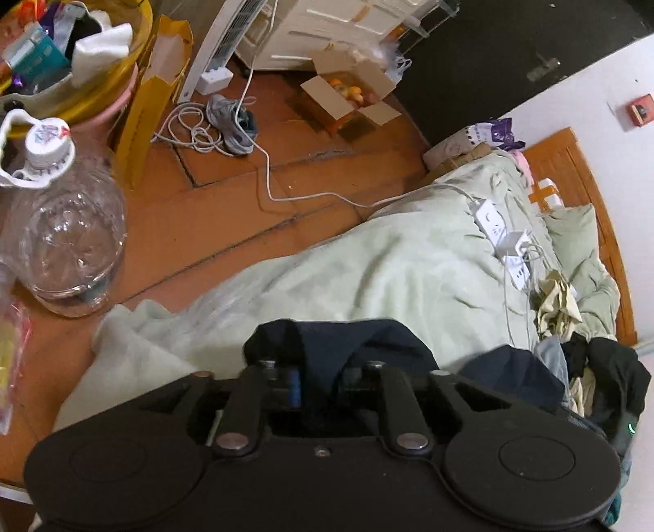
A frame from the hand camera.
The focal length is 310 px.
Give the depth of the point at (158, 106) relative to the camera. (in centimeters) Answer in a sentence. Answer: The z-distance from the camera to the point at (158, 106) is 41.8 centimeters.
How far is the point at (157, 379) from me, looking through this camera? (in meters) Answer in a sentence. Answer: The point at (157, 379) lies at roughly 0.164 meters from the camera.
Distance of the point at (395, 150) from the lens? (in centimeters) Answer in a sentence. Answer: The range from the camera to the point at (395, 150) is 145.3 centimeters.
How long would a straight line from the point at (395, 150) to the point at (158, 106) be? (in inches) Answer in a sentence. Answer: Measured point to point, the point at (395, 150) and the point at (158, 106) are 50.8 inches apart.
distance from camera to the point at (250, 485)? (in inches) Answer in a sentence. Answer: The depth of the point at (250, 485) is 1.9 inches.
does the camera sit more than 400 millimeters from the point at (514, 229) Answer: Yes
